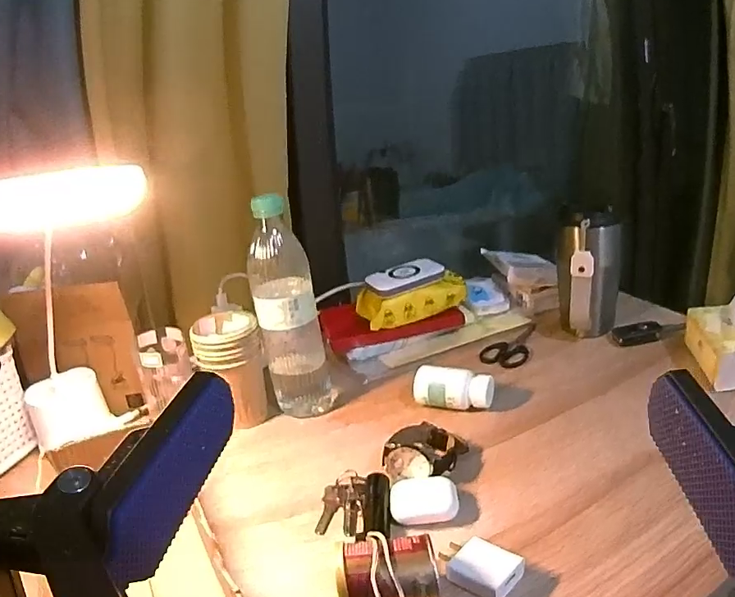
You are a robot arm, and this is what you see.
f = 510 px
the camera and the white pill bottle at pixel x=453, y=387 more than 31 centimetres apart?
yes
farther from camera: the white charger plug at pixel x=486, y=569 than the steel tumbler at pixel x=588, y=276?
no
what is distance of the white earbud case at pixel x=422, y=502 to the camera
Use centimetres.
roughly 37 centimetres
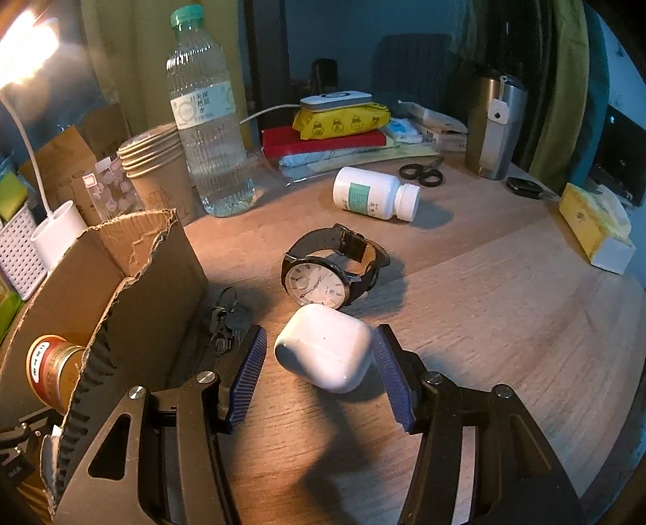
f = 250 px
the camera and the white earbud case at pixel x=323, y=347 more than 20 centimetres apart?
no
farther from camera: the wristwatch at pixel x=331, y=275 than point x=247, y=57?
no
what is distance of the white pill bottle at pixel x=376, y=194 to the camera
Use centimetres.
roughly 21 centimetres
